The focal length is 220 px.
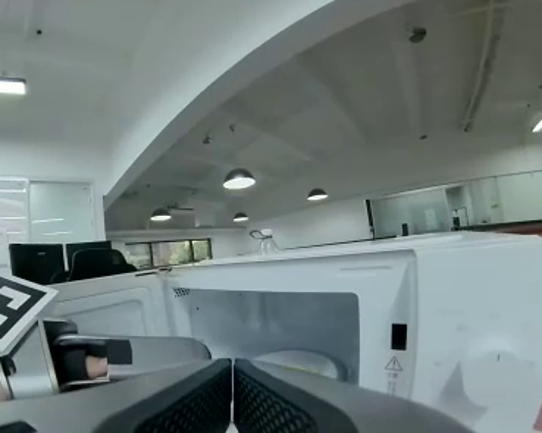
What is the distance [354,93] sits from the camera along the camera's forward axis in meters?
3.242

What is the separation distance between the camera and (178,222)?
5.703 meters

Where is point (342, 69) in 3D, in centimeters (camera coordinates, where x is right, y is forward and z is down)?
(98.9, 277.7, -197.2)

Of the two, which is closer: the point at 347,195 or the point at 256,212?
the point at 347,195

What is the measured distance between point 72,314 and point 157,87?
2.352 metres

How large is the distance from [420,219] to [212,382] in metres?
6.096

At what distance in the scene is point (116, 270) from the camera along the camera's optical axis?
108.8 centimetres

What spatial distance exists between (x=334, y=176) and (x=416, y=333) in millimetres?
5749

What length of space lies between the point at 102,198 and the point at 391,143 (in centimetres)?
574.2

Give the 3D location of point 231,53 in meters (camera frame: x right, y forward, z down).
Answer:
(-0.222, 1.310, -1.072)

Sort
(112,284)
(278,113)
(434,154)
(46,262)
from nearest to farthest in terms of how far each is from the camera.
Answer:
(112,284) → (46,262) → (278,113) → (434,154)

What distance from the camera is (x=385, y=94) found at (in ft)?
10.645

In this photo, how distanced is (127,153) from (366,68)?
10.613 ft

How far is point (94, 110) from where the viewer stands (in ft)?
9.149

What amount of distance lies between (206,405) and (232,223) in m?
6.617

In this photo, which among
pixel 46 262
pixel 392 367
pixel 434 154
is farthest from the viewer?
pixel 434 154

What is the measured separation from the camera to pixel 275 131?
4067mm

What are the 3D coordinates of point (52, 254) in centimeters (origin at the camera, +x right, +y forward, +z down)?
(-142.6, 102.5, 19.3)

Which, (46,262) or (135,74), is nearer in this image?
(46,262)

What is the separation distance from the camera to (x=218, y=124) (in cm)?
343.0

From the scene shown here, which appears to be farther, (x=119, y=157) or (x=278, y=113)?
(x=278, y=113)

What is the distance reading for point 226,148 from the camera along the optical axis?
4195mm

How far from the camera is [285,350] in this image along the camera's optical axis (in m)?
0.414
